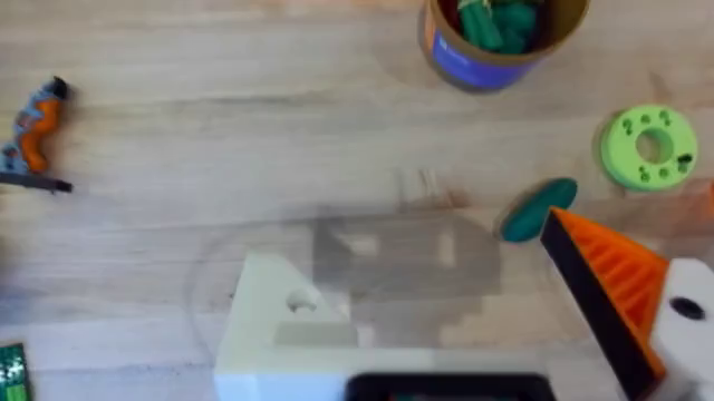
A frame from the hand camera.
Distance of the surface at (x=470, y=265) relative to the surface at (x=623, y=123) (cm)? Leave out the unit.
21.6
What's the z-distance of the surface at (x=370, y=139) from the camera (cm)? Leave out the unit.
43.4
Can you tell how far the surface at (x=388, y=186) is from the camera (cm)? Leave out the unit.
42.8
